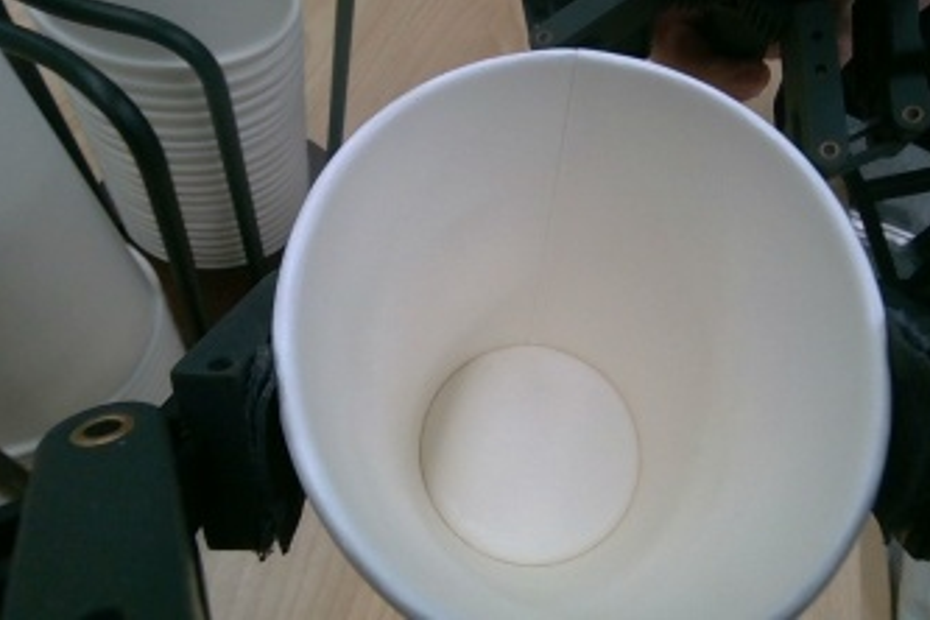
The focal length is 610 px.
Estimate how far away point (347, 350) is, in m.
0.083
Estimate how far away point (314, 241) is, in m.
0.072
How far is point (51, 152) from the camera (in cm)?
12.9
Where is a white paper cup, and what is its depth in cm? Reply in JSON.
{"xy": [579, 358], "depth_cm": 13.4}
